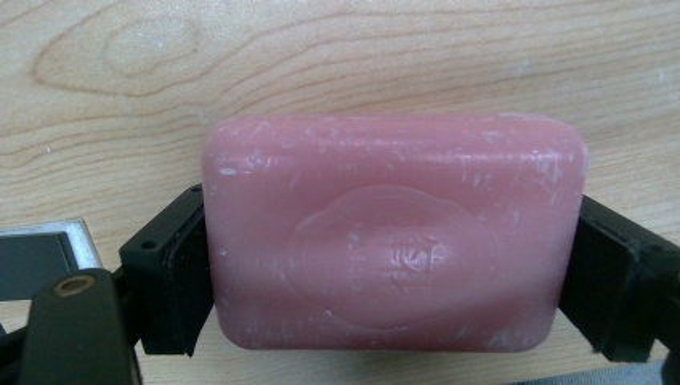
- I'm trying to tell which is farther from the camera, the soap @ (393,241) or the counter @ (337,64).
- I think the counter.
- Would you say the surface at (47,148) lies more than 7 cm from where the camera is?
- yes
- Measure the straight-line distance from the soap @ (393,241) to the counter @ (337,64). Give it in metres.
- Straight line: 0.047 m.
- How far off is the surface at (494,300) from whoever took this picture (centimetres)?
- It's 6.9 cm away.
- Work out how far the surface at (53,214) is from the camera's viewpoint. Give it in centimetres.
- It's about 10.1 cm away.
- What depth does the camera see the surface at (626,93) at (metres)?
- It's about 0.087 m away.
